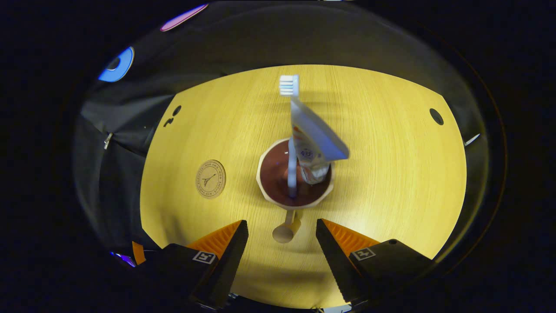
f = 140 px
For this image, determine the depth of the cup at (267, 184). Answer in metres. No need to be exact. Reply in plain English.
The cup at (267, 184) has a depth from the camera of 0.15 m.
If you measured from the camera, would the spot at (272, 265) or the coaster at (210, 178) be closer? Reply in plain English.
Between the spot at (272, 265) and the coaster at (210, 178), the lens is nearest to the spot at (272, 265).
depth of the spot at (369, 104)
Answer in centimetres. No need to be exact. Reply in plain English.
The estimated depth of the spot at (369, 104) from the camera is 22 cm.
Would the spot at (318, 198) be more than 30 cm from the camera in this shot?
no
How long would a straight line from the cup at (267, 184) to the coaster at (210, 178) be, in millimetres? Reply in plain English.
Going straight from the cup at (267, 184) to the coaster at (210, 178) covers 188 mm.
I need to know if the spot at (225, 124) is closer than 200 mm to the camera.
no
